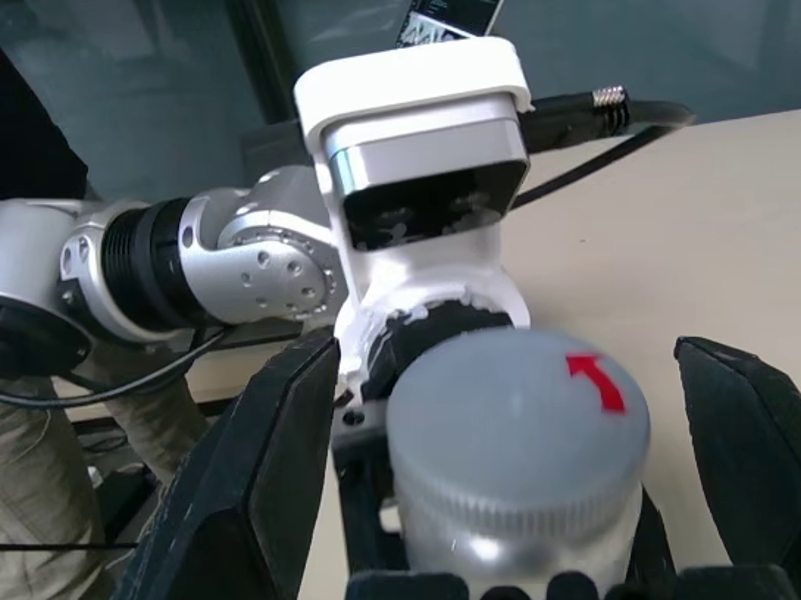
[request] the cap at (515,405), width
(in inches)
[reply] ~1.8 inches
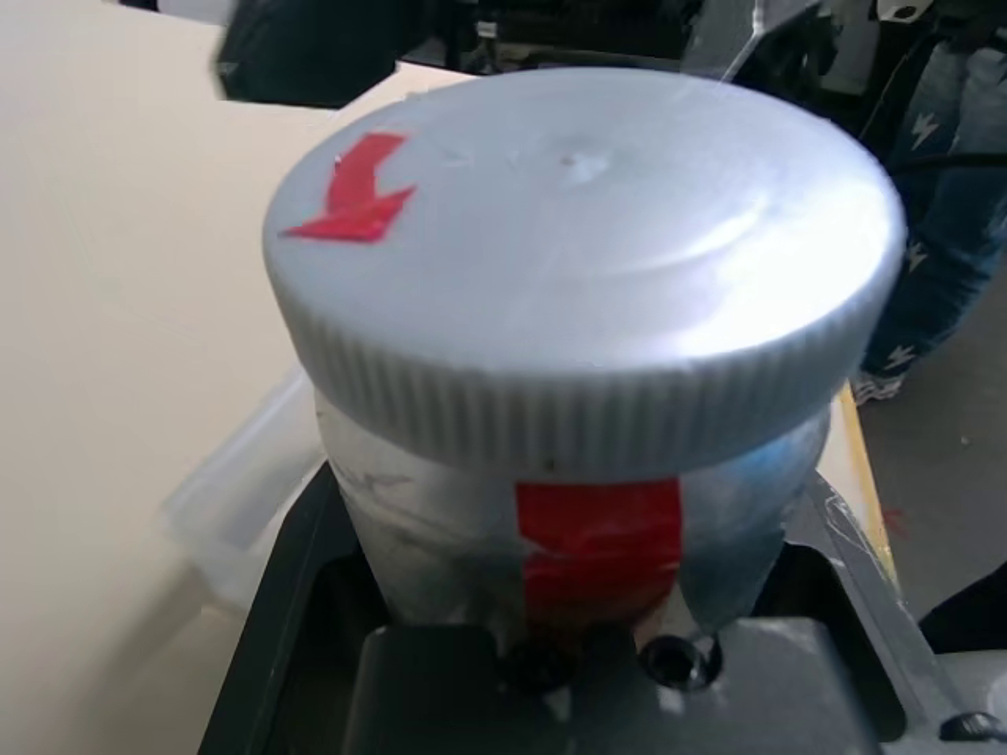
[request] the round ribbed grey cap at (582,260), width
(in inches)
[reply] ~2.2 inches
